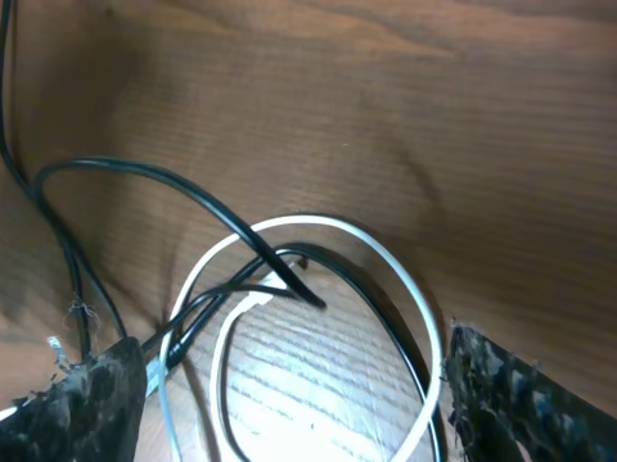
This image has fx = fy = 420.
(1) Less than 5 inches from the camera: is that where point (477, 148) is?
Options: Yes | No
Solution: No
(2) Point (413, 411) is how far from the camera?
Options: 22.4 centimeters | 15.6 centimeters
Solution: 15.6 centimeters
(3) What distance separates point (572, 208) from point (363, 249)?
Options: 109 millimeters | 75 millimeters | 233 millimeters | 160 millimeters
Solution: 75 millimeters
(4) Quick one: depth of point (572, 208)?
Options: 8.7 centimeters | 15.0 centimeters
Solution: 15.0 centimeters
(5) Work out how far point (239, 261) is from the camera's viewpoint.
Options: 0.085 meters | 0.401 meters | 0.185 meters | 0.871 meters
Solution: 0.185 meters
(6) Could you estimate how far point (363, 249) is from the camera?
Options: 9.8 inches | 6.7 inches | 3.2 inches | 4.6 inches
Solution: 6.7 inches
